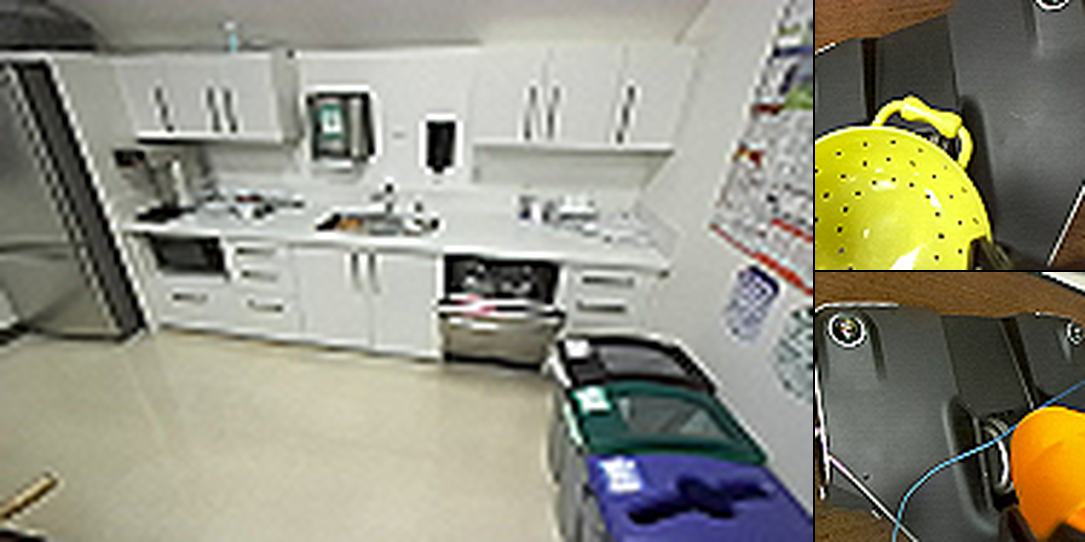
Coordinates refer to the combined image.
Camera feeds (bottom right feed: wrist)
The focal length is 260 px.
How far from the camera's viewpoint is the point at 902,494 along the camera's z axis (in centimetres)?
40.6

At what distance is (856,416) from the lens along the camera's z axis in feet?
1.368

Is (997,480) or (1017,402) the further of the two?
(1017,402)

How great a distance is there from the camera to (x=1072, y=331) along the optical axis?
25.30 inches

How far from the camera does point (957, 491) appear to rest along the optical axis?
16.81 inches

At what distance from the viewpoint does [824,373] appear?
16.33 inches

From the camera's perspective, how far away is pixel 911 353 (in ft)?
1.554

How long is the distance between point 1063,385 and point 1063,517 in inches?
21.09

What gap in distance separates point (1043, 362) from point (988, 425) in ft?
0.885

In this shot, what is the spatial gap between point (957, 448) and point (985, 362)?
0.724ft

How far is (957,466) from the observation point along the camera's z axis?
17.08 inches

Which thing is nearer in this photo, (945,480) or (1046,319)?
(945,480)

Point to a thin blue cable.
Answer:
(1077, 385)

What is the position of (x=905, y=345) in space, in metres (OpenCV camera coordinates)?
(-0.078, -0.110, 0.475)

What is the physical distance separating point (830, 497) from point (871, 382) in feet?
0.631

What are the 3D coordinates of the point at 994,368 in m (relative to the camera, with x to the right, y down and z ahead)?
(0.100, -0.086, 0.574)

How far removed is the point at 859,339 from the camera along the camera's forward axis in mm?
439

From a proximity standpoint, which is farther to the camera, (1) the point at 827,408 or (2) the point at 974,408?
(2) the point at 974,408
